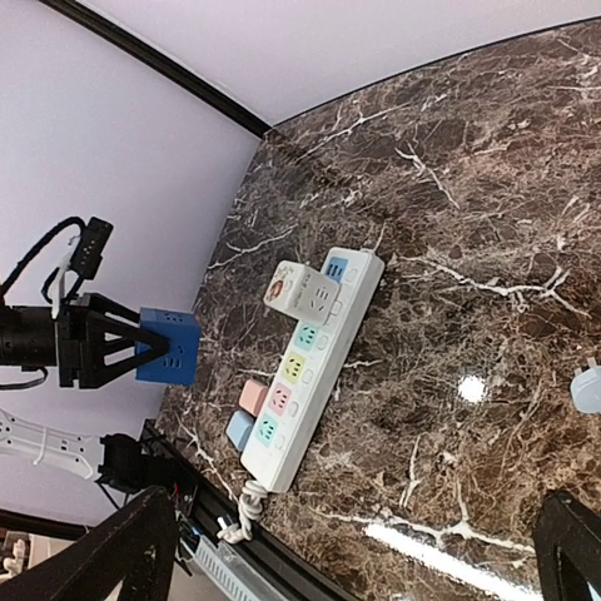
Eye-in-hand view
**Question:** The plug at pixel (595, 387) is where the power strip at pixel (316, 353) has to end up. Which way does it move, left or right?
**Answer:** Right

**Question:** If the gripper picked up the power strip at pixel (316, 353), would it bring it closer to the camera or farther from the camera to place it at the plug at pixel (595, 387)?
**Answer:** Closer

